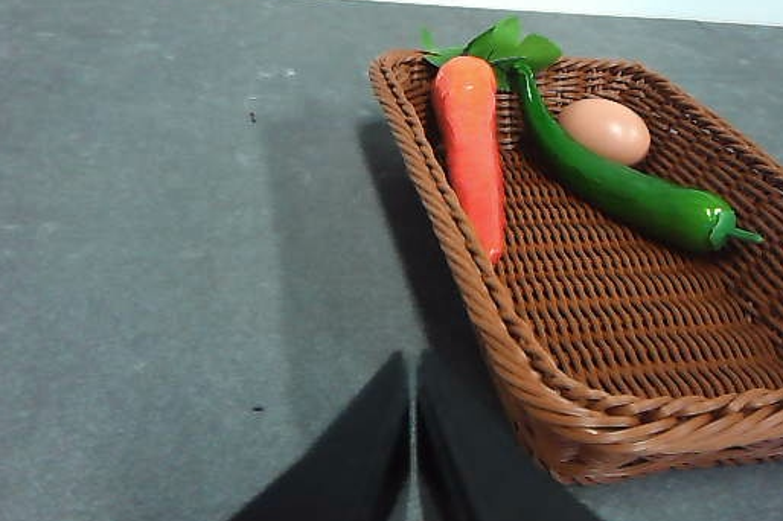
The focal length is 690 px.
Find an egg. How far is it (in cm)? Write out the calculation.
Pixel: (604, 131)
Edge pixels: (566, 107), (647, 148)
Apparent span = √((647 − 566)² + (148 − 107)²) = 91 px
Actual span ≈ 5.6 cm
Distance = focal length × actual span ÷ apparent span = 690 × 5.6 ÷ 91 = 42.5 cm
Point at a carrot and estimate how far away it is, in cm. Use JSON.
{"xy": [471, 150], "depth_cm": 36.2}
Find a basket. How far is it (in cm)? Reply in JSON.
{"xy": [648, 416], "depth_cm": 19.9}
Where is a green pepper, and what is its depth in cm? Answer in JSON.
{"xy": [616, 178], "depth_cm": 38.3}
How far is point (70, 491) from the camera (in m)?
0.23
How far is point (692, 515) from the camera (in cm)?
25.0
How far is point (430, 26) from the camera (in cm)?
67.8
